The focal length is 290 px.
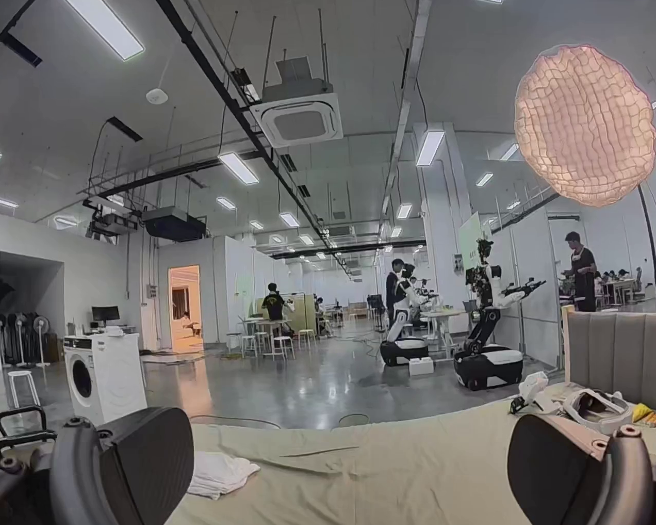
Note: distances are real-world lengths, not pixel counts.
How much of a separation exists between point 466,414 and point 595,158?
1383 millimetres

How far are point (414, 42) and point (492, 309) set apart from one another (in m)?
3.42

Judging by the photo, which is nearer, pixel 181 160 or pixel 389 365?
pixel 389 365

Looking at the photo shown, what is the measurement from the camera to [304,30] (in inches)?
146.70

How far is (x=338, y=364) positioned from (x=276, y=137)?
3.63 m

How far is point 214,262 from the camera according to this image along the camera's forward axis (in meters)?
7.51

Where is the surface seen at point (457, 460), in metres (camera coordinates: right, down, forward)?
(0.385, 0.603, 0.695)

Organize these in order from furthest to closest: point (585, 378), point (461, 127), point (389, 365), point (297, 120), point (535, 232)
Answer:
1. point (461, 127)
2. point (389, 365)
3. point (297, 120)
4. point (535, 232)
5. point (585, 378)

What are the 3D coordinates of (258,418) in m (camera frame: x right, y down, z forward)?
(-0.691, 1.476, 2.499)

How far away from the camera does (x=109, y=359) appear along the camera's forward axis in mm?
1983

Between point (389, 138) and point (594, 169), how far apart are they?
260.94 inches

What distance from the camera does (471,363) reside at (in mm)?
2506

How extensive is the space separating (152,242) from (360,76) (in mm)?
6792

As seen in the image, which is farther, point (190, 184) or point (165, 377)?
point (190, 184)

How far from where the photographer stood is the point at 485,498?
48.0cm

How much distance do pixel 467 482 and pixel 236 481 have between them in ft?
2.15

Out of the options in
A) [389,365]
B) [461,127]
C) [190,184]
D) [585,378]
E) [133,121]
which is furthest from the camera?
[190,184]

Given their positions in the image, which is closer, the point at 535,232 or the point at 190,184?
the point at 535,232

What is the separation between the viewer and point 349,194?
9468 mm

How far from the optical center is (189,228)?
698.7 cm

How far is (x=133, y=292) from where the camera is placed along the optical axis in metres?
6.77

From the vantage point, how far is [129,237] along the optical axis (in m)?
7.01

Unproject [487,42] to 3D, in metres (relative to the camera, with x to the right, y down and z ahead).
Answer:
(2.673, -3.944, 3.675)
